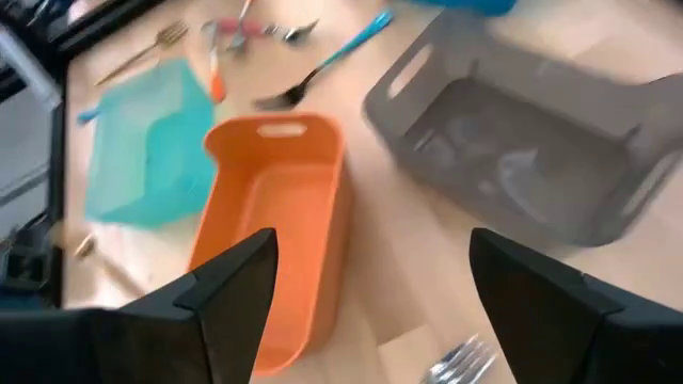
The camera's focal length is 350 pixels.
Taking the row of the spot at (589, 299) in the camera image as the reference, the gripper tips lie above it.
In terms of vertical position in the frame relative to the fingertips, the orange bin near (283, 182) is further up.
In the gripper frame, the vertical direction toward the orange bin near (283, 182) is down.
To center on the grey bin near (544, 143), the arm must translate right.
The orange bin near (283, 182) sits 27.4cm from the gripper's fingertips.
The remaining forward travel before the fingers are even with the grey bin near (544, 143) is 20.5cm.
